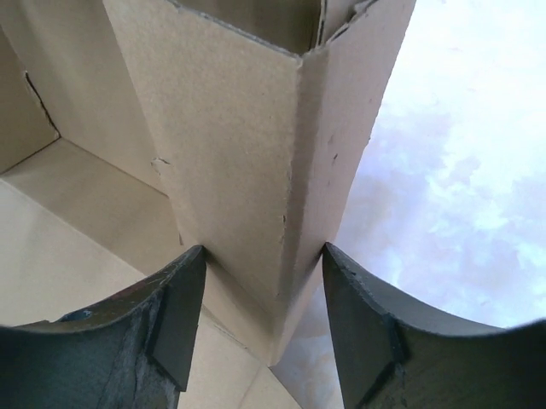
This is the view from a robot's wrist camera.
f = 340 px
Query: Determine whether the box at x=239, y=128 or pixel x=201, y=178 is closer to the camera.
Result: That's the box at x=239, y=128.
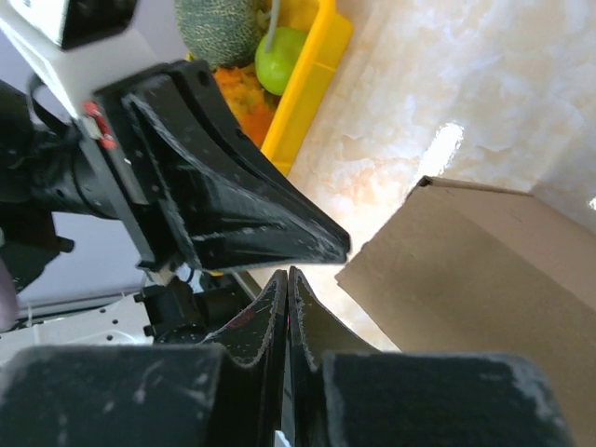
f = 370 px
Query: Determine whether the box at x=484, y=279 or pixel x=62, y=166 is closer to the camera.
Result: That's the box at x=484, y=279.
